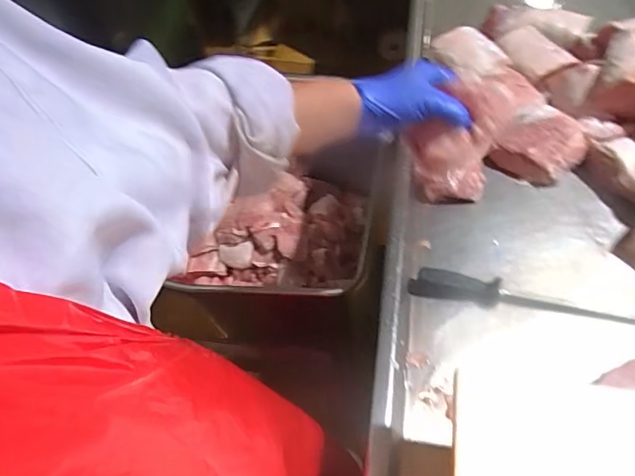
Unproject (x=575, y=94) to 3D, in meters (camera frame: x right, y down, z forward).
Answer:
(0.486, -0.270, 0.883)

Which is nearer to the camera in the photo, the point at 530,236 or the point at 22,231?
the point at 22,231

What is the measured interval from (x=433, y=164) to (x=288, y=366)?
0.797 m

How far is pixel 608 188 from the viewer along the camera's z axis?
81.4 centimetres

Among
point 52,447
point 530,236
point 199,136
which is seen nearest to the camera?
point 52,447

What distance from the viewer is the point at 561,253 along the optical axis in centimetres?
75.9

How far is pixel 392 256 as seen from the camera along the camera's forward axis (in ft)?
2.430

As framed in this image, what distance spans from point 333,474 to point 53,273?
2.292 ft

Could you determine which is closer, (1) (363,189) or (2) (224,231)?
(2) (224,231)

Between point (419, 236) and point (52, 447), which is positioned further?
point (419, 236)

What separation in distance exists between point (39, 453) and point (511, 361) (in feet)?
1.998

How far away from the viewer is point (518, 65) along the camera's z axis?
100.9cm

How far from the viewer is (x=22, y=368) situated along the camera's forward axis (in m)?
0.175

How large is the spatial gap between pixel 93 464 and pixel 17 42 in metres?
0.220

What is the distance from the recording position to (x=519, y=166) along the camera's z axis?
33.93 inches

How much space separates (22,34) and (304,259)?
1.146 m

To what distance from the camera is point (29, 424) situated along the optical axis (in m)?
0.173

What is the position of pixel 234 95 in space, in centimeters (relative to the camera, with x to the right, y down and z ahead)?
(-7.4, -12.7, 43.1)

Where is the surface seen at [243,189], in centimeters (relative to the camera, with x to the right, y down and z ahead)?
(-7.6, -5.0, 49.9)

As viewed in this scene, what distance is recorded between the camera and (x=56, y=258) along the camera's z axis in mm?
197

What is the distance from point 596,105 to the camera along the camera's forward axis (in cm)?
84.9

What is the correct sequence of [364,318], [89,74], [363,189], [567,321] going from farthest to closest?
[363,189]
[364,318]
[567,321]
[89,74]

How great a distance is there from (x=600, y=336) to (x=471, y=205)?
29.0 centimetres
